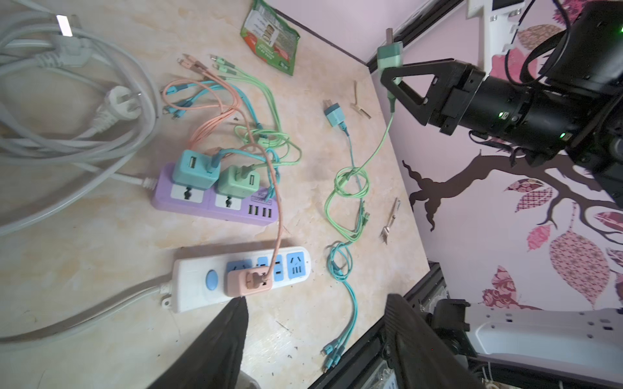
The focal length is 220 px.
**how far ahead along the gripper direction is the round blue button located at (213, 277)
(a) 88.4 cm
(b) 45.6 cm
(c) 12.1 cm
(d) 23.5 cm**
c

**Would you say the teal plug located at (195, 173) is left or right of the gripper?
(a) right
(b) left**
b

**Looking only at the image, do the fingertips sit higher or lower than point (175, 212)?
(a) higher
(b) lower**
b

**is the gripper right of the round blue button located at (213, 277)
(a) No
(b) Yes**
b

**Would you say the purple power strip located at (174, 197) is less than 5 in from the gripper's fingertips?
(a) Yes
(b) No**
b

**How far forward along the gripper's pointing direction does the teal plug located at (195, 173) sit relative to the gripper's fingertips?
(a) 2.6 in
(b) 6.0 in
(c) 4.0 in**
b

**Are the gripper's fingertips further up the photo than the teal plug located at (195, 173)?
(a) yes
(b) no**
b

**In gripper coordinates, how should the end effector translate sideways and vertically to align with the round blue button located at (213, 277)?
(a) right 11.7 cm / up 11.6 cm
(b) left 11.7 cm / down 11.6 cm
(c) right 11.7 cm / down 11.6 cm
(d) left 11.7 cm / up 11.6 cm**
b

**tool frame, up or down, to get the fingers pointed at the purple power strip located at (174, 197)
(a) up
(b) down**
b

